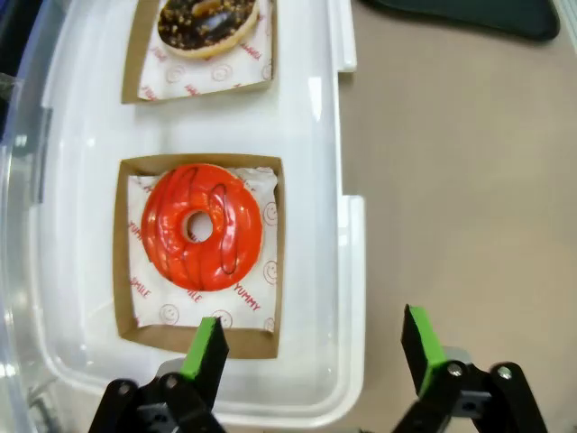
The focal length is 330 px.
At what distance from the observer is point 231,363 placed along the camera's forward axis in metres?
0.249

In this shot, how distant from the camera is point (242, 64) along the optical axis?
25.7 centimetres

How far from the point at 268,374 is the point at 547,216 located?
29.3 cm

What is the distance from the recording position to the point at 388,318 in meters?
0.248

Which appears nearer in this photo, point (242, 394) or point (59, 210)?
point (242, 394)

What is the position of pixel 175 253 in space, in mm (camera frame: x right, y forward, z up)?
(-79, 217, -23)

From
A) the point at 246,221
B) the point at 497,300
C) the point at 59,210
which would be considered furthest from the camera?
the point at 59,210

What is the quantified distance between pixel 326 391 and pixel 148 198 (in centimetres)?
20.3

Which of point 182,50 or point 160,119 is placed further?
point 160,119

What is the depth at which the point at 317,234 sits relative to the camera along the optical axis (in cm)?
24.7

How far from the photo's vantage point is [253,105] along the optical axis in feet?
0.843

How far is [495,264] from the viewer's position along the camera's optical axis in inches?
9.61

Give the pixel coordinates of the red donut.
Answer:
[203,227]

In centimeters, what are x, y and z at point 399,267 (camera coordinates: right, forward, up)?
(8.9, 25.0, -3.7)

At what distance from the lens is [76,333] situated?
0.868 ft

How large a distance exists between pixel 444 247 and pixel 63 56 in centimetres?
41.9

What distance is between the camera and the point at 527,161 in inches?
9.67

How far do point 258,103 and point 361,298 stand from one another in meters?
0.174
